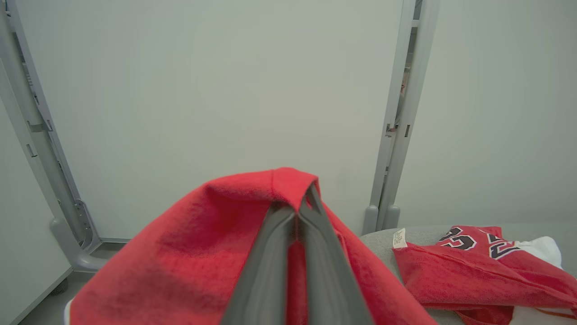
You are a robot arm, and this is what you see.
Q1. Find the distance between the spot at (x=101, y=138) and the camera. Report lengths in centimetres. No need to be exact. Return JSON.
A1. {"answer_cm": 63}

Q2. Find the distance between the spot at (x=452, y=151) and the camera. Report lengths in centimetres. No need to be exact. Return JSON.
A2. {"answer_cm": 62}

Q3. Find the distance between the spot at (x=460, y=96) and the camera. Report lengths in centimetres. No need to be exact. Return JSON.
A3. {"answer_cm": 57}

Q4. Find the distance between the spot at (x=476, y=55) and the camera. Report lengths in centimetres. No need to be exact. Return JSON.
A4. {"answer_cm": 53}

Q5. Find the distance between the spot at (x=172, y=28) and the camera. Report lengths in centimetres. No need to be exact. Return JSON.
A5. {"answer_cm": 51}

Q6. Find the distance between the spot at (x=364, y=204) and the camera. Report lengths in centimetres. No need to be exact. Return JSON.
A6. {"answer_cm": 70}

